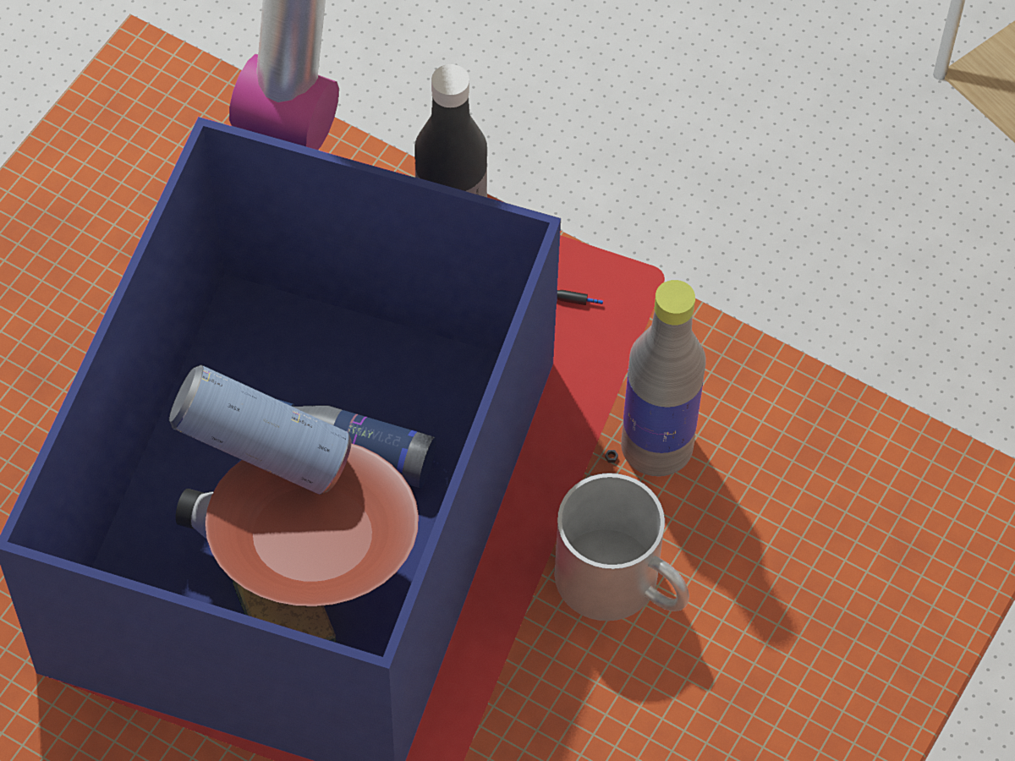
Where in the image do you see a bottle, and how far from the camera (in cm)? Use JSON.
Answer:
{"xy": [664, 386], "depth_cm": 212.8}

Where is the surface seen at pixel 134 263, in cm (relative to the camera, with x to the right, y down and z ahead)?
(-28.4, -8.9, 208.8)

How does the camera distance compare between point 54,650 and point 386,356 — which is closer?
point 54,650

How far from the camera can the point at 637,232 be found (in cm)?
339.2

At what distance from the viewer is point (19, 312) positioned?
91.44 inches

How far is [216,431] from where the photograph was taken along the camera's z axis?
6.836 feet

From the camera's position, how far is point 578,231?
3391 mm

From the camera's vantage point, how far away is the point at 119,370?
6.955 feet

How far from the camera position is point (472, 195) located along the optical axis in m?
2.12

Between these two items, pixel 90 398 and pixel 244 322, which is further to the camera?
pixel 244 322

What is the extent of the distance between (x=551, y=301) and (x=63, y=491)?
0.42 meters

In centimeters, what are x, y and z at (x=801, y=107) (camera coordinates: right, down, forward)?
(37.5, -34.8, 349.0)

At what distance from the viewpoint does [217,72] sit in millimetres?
2452

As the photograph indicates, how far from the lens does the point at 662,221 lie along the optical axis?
11.156ft

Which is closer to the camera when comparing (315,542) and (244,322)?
(315,542)

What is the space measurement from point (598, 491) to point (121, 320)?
39.7cm

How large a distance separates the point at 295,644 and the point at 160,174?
1.989 feet

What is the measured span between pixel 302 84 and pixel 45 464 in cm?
37.6

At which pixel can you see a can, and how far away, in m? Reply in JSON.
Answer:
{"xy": [260, 429], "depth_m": 2.088}
